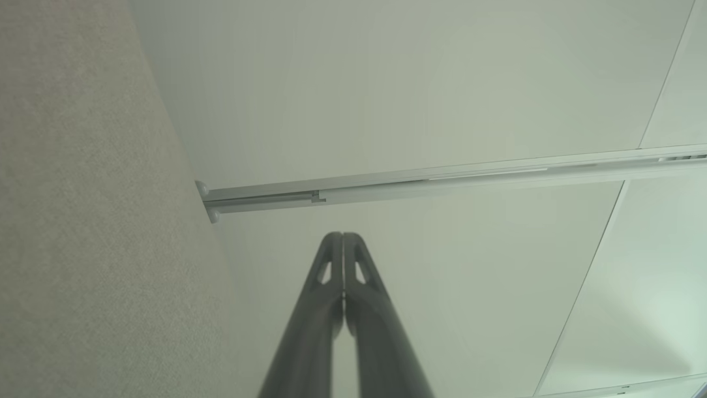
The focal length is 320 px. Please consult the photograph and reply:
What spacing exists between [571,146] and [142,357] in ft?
2.755

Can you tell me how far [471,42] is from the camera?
1.992ft

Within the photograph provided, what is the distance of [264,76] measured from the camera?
1.986ft

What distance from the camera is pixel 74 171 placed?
7.34 inches

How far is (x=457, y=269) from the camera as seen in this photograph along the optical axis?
2.835 ft

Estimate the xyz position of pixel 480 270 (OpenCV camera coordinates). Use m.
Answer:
(0.350, 0.197, 0.869)

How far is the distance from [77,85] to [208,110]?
447mm

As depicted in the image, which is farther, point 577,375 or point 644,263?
point 577,375

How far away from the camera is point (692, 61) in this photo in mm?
640

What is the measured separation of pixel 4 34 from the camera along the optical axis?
0.153 metres

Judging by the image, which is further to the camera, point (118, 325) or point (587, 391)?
point (587, 391)

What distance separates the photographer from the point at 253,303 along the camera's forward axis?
88.4 centimetres

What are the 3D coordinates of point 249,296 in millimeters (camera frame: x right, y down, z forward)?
(-290, 273, 871)

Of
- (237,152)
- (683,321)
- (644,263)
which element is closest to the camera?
(237,152)

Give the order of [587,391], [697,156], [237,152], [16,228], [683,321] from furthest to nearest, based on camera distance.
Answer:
[587,391]
[683,321]
[697,156]
[237,152]
[16,228]

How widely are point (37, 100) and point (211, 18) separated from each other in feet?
1.527

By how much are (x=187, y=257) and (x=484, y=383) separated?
3.986 feet

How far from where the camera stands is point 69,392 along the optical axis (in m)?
0.156

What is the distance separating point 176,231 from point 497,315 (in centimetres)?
95.4

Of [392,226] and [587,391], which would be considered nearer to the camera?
[392,226]

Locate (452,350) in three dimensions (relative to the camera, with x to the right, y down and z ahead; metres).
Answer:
(0.330, 0.500, 1.024)

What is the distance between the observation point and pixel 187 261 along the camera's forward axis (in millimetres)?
314

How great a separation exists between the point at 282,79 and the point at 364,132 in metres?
0.192
